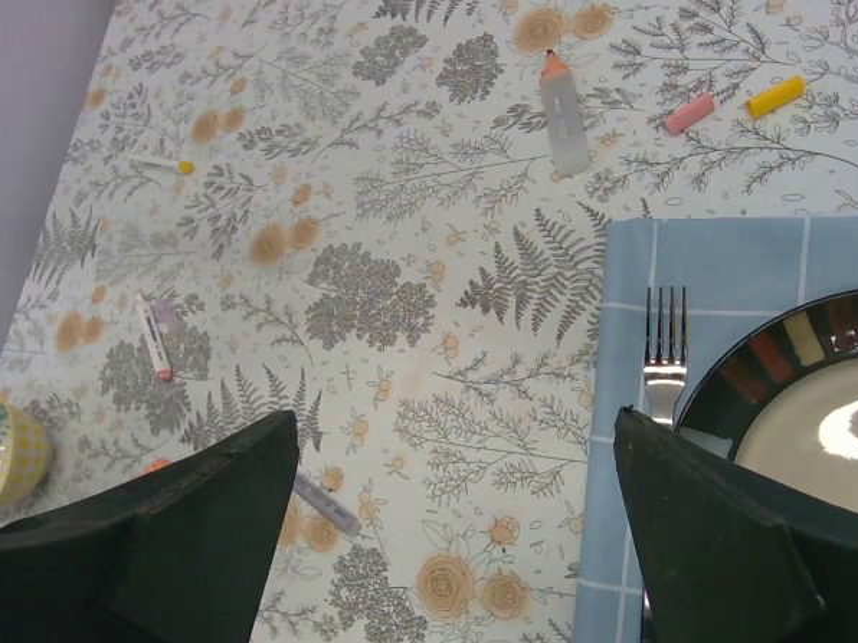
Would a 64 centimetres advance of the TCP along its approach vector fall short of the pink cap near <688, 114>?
Nope
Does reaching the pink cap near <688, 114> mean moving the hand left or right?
Right
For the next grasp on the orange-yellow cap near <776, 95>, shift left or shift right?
Right
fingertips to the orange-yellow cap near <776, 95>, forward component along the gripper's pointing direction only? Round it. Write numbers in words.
Twenty-six centimetres
